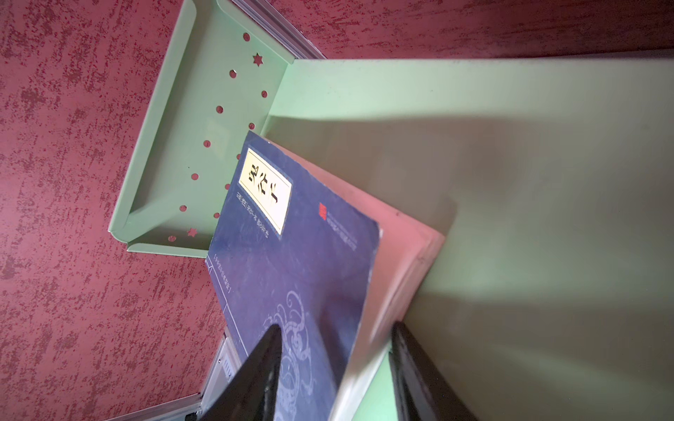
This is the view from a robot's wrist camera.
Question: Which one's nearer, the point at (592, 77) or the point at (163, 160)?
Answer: point at (592, 77)

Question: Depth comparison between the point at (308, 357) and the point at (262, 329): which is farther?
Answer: point at (262, 329)

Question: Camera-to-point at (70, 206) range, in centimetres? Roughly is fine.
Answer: 44

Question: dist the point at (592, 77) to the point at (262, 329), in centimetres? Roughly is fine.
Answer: 18

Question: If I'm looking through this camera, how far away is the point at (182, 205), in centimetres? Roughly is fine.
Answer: 22

